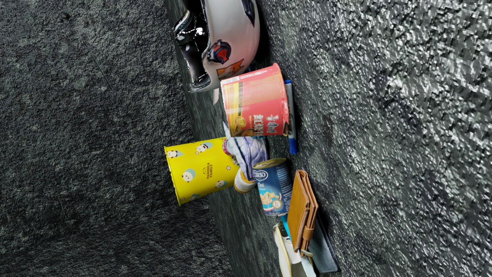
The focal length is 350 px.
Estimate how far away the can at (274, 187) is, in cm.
77.1
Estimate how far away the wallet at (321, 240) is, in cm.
68.7
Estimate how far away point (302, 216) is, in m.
0.64
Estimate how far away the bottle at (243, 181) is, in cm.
111.4
